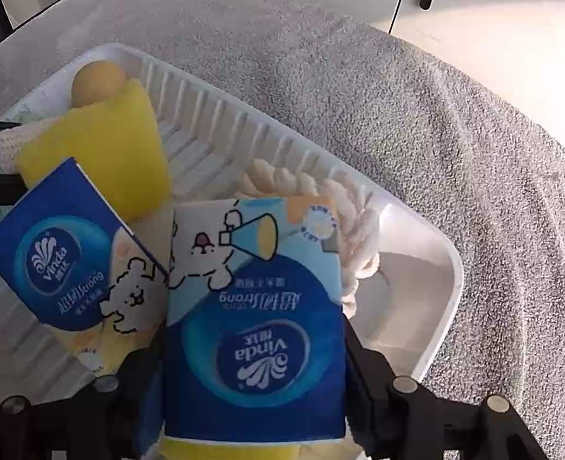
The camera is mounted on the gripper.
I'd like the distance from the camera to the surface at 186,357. 8.4 cm.
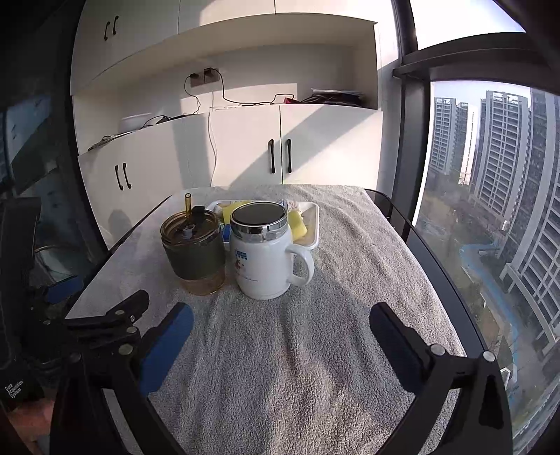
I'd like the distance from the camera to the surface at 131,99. 89.4 cm.
